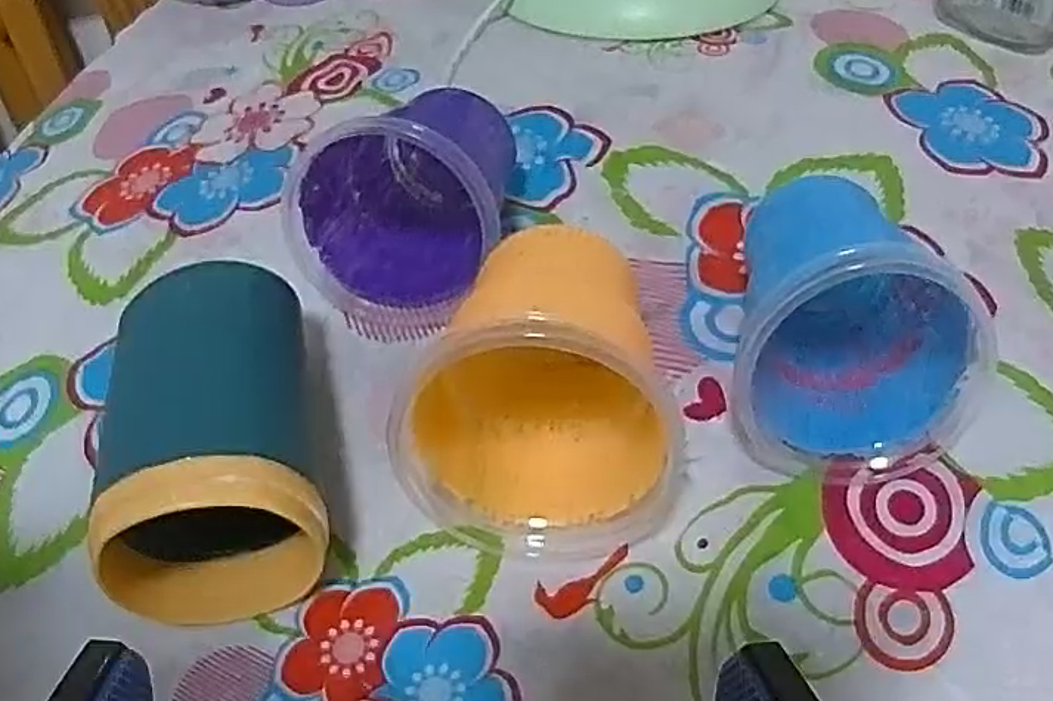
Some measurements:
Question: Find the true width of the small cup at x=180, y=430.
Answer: I'd say 5.9 cm.

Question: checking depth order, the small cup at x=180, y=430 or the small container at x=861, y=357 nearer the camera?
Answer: Pretty sure it's the small cup.

